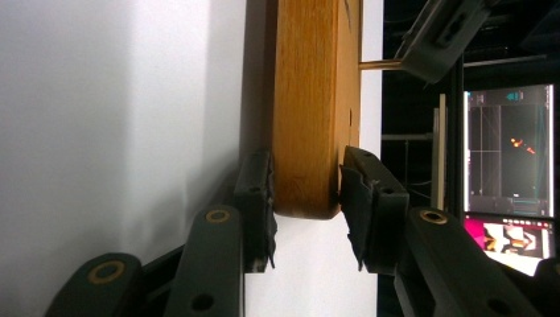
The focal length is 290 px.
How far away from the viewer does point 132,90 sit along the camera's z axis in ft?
0.232

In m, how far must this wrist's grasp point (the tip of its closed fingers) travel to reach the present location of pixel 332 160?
0.027

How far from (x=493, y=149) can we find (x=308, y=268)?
1.799 m

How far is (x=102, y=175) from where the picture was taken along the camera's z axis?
6.5 centimetres

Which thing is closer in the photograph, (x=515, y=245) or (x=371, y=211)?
(x=371, y=211)

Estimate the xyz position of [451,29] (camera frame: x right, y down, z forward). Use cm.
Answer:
(8.6, -6.4, 14.2)

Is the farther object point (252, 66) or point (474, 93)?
point (474, 93)

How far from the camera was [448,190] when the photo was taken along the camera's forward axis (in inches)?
46.59

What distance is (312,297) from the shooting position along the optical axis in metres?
0.189

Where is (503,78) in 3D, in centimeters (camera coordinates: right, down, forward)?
(122.6, -43.5, 155.6)

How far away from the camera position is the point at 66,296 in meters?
0.044

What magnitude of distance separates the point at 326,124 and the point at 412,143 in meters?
1.794

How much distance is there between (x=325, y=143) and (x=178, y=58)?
5.0 cm

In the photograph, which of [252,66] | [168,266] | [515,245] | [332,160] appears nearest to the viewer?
[168,266]

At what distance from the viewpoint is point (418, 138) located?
1.637 metres

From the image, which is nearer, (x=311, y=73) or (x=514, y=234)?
(x=311, y=73)

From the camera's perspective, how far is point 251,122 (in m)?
0.119

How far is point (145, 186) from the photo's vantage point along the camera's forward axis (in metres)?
0.075

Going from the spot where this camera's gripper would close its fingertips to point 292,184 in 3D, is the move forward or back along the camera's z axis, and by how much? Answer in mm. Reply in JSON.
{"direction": "back", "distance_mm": 24}

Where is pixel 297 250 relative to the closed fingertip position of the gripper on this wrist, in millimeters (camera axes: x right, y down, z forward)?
(2, 47, 54)

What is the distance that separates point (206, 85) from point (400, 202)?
0.068 m

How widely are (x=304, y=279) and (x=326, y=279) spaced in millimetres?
50

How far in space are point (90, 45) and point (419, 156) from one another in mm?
1856

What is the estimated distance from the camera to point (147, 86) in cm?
7.4

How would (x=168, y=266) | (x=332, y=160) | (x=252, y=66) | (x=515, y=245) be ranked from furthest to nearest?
(x=515, y=245)
(x=252, y=66)
(x=332, y=160)
(x=168, y=266)

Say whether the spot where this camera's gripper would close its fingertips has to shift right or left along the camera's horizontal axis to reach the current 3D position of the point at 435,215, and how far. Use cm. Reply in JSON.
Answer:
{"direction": "right", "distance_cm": 2.7}

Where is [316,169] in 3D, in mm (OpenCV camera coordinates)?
(11, 3, 86)
